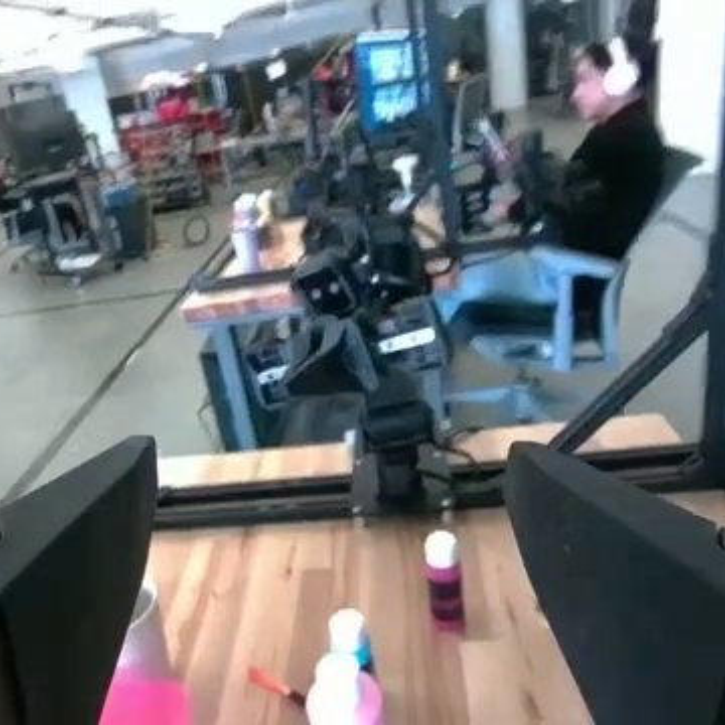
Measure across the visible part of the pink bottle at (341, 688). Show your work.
Actual span ≈ 4.6 cm
Edge pixels: (311, 688), (379, 688)
Span in the image = 379 - 311 = 68 px
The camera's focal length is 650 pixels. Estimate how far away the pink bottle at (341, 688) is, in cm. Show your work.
Depth = focal length * actual span / span in the image = 650 * 4.6 / 68 = 44.0 cm
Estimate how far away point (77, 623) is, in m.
0.074
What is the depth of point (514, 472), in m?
0.105
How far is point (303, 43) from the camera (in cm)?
525.4
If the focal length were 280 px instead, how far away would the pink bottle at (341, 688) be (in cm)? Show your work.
Depth = focal length * actual span / span in the image = 280 * 4.6 / 68 = 18.9 cm
